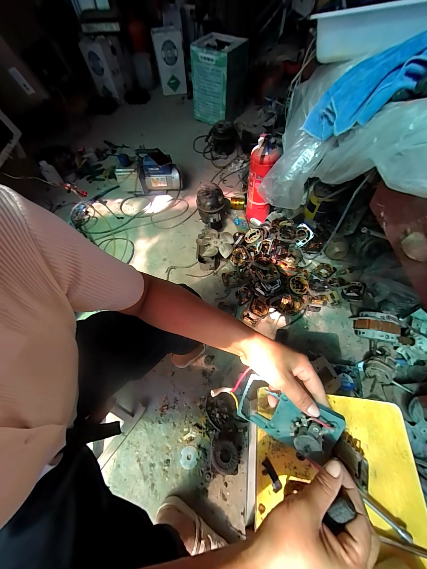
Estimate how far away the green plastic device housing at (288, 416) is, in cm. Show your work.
Endpoints: (242, 395), (337, 442)
Actual size ~ 14.8 cm
Size in the image = sqrt((337 - 242)**2 + (442 - 395)**2) = 106 px
Focal length ~ 210 px
Depth = focal length * actual size / size in the image = 210 * 14.8 / 106 = 29.3 cm
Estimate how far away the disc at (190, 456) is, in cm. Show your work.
Endpoints: (189, 445), (189, 470)
Actual size ~ 8.1 cm
Size in the image = 470 - 445 = 25 px
Depth = focal length * actual size / size in the image = 210 * 8.1 / 25 = 68.0 cm
